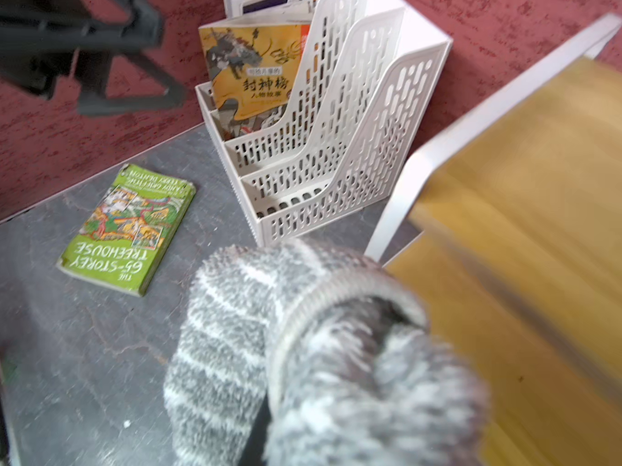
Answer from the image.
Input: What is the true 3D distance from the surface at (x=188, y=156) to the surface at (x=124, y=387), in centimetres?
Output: 39.3 cm
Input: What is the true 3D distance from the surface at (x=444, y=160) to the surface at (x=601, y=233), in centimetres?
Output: 8.4 cm
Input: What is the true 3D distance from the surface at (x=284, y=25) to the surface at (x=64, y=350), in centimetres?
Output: 53.2 cm
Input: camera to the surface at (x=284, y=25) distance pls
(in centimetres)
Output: 42.8 cm
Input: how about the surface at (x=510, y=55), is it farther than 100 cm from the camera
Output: no
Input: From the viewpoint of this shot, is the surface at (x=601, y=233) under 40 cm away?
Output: yes
